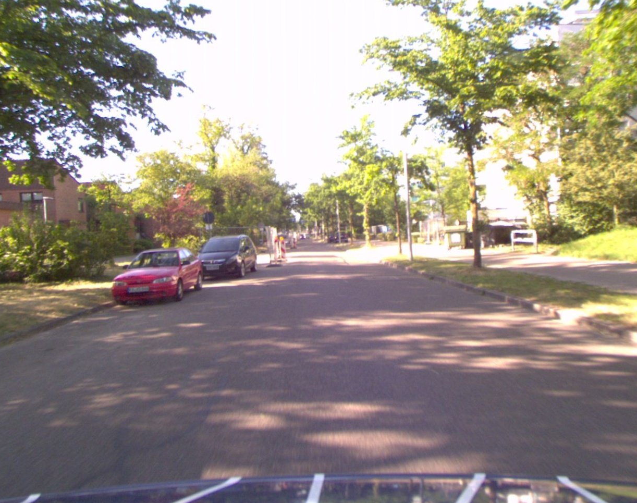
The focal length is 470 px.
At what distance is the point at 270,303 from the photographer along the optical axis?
11.5 meters

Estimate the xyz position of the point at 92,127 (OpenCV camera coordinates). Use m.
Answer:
(-7.38, -4.04, 15.40)

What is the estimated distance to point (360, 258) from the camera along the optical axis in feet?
96.5

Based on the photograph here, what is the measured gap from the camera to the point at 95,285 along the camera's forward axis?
54.4ft

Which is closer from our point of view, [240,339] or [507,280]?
[240,339]

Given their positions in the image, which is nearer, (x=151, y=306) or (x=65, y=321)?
(x=65, y=321)

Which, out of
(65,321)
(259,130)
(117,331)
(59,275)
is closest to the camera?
(117,331)

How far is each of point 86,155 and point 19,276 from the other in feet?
17.0

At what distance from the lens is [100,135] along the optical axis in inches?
632

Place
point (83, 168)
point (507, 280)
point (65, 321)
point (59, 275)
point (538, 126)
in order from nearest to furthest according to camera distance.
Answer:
1. point (65, 321)
2. point (507, 280)
3. point (83, 168)
4. point (59, 275)
5. point (538, 126)

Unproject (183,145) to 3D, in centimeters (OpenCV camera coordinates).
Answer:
(-1490, -1165, 5188)

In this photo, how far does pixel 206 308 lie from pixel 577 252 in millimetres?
14835

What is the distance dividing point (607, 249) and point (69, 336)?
18119 millimetres

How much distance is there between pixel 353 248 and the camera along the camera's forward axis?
136 ft

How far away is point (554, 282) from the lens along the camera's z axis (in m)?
12.9

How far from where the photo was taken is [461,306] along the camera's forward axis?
34.5 feet

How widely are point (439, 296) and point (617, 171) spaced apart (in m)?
12.8

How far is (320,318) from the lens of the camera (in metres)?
9.44

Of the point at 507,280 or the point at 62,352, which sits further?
the point at 507,280

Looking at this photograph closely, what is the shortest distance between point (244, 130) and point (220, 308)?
133ft

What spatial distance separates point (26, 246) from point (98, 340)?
11355mm

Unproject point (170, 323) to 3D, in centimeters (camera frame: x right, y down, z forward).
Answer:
(-297, 144, 958)

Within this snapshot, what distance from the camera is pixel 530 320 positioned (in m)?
8.77
